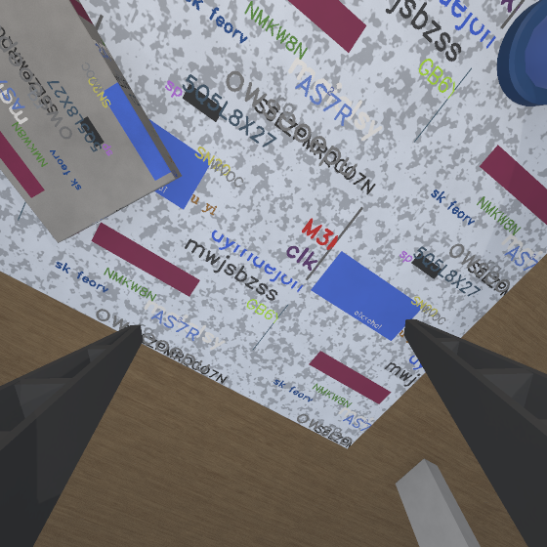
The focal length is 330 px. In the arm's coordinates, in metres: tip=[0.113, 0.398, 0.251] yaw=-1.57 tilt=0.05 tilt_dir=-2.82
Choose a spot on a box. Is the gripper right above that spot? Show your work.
Box: at (71, 119)
Spot straight below the gripper: (266, 197)
Gap right in the image ≈ -0.175 m
Gap up in the image ≈ 0.078 m
Image right, in the arm's axes = (cos(yaw), sin(yaw)) = (cos(-1.57), sin(-1.57)) = (0.001, -1.000)
Image up, in the arm's axes = (-sin(yaw), cos(yaw)) = (1.000, 0.001)
Move = gap right * image right + gap up * image up = -0.175 * (0.001, -1.000) + 0.078 * (1.000, 0.001) = (0.078, 0.175) m
New position = tip + move = (0.113, 0.398) + (0.078, 0.175) = (0.191, 0.573) m
Length of the move = sqrt(0.078^2 + 0.175^2) = 0.192 m
Lined up (within 0.02 m)? 0.192 >= 0.02, so no
